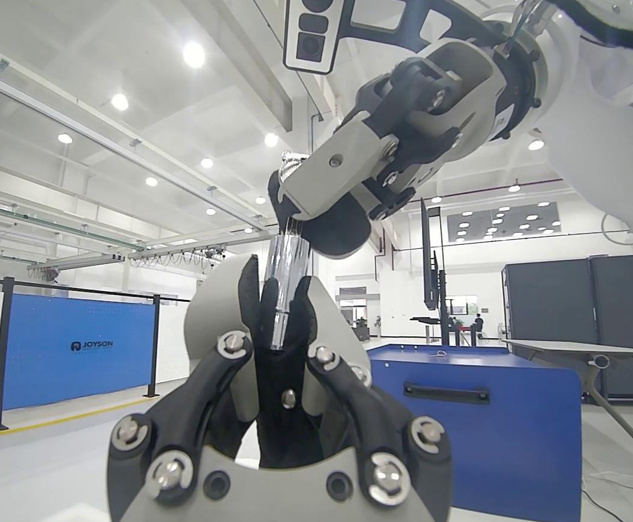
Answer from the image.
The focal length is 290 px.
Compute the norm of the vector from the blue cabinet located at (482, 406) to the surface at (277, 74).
506.0 cm

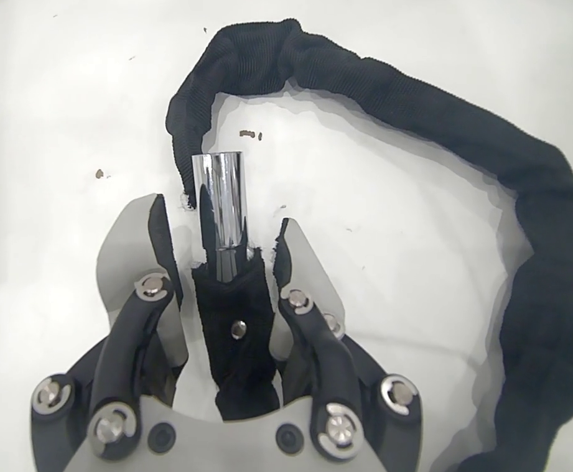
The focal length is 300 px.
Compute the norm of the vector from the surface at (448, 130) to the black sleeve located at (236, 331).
12.5 cm

